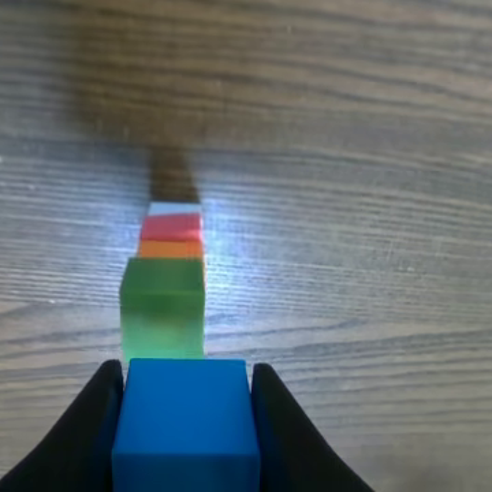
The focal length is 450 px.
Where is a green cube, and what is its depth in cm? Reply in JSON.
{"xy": [163, 280], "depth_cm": 13.9}
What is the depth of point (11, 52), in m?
0.21
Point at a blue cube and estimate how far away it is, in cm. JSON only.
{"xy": [187, 444], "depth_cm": 7.8}
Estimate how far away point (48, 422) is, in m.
0.28
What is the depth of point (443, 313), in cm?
25.2
